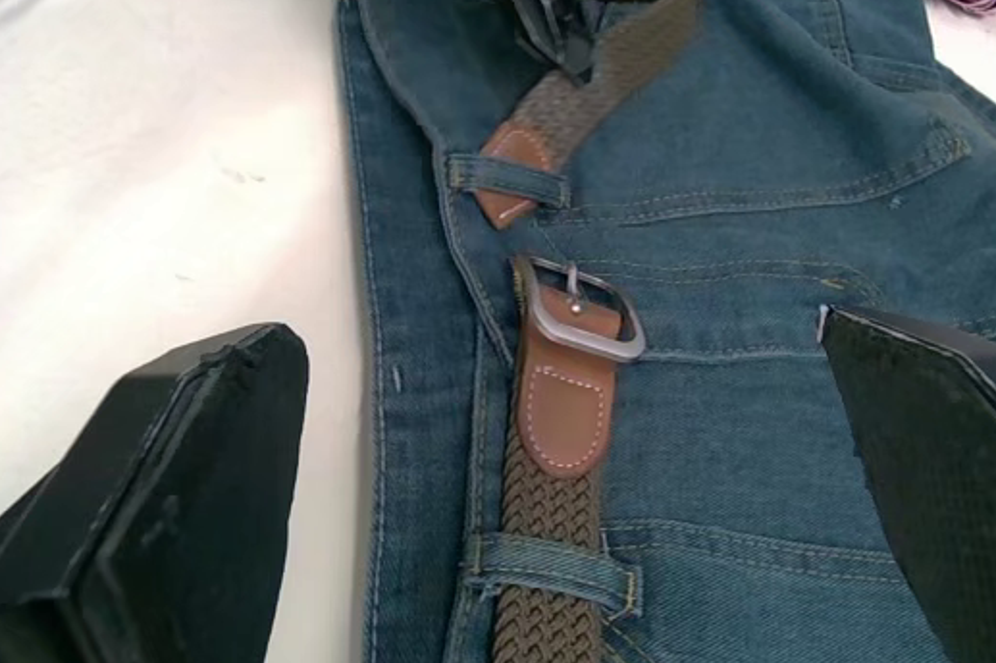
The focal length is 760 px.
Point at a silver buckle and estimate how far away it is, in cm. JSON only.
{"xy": [627, 347], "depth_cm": 21.8}
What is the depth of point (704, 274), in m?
0.255
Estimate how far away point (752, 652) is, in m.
0.188
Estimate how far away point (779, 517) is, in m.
0.212
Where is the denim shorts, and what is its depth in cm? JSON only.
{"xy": [804, 164], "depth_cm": 30.1}
